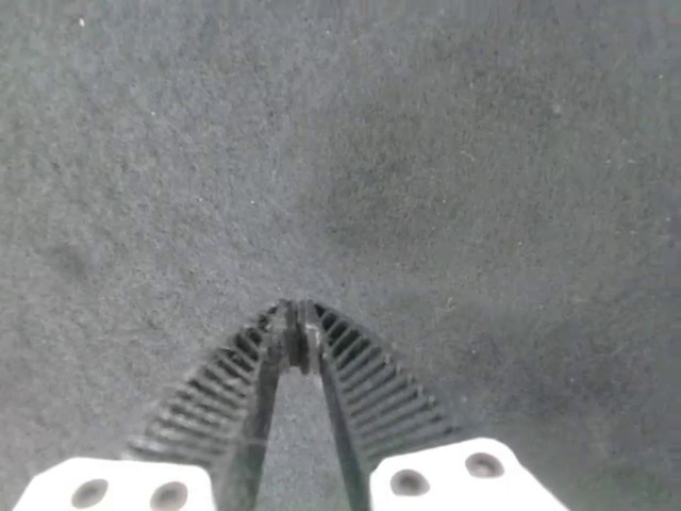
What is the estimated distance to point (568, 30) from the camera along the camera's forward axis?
13.7 cm

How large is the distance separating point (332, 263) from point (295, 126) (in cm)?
4.2

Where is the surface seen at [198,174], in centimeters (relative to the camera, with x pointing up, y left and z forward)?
(2.2, 4.0, 14.3)

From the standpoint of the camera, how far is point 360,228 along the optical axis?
0.146m

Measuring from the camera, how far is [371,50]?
0.137 metres

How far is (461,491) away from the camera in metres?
0.072

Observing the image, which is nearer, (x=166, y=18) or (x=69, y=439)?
(x=166, y=18)

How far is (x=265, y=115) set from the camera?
0.459 ft

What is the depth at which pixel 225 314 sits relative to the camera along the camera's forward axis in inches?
5.90

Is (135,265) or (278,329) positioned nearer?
(278,329)

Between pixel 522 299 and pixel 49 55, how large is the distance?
0.156 meters

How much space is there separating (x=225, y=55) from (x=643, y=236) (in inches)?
5.33

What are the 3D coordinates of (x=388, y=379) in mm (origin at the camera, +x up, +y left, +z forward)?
(-27, -11, 98)

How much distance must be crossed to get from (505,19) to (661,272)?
3.53 inches

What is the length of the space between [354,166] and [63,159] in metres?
0.085

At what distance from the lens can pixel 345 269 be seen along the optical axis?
0.148m

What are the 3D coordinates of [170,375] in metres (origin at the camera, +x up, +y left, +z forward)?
(-0.040, 0.052, 0.153)

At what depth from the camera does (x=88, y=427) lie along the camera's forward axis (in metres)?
0.156

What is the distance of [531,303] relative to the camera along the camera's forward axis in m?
0.150
